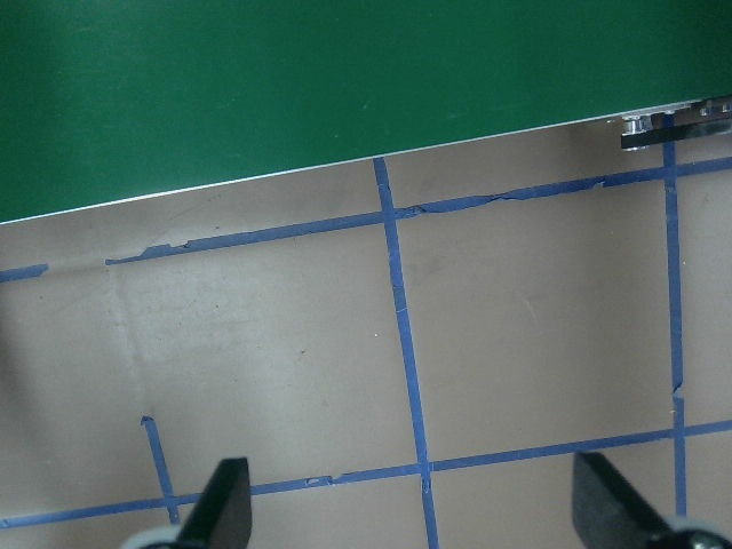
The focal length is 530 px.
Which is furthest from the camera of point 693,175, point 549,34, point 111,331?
point 111,331

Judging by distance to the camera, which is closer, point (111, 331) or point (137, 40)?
point (137, 40)

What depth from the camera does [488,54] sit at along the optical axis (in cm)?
36.1

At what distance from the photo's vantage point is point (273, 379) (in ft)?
1.589

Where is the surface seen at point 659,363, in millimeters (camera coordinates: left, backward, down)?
(-262, -478, 80)

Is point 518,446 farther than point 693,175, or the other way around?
point 518,446

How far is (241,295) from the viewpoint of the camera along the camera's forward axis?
0.468 m

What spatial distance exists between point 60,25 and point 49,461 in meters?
0.386

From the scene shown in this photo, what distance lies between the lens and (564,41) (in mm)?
359

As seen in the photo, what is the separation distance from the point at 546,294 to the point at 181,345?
32.7cm

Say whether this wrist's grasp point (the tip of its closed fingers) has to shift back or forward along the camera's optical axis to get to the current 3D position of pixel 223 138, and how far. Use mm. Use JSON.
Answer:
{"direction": "forward", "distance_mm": 212}

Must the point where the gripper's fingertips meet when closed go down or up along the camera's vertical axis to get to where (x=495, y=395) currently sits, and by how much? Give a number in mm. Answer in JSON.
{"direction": "down", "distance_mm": 52}

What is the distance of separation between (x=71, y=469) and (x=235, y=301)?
0.767 feet

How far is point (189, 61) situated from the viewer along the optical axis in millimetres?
365

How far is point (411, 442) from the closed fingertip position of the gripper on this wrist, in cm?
35.1

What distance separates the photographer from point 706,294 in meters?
0.465

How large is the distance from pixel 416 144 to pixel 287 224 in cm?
14.2

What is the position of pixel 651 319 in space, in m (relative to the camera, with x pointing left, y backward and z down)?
(-0.250, -0.470, 0.040)

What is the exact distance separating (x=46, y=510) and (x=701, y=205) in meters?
0.664

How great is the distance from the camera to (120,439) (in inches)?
19.58

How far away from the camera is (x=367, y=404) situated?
0.489 metres

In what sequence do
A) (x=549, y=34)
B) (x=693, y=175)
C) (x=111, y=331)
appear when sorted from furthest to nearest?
(x=111, y=331) → (x=693, y=175) → (x=549, y=34)

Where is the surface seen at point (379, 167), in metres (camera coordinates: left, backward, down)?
(-0.009, -0.444, -0.089)

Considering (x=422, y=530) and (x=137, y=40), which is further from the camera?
(x=422, y=530)

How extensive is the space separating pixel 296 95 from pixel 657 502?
49.3 centimetres

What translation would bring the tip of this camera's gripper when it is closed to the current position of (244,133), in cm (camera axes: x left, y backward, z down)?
(9.8, -21.1, -15.6)

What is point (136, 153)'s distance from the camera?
0.375 meters
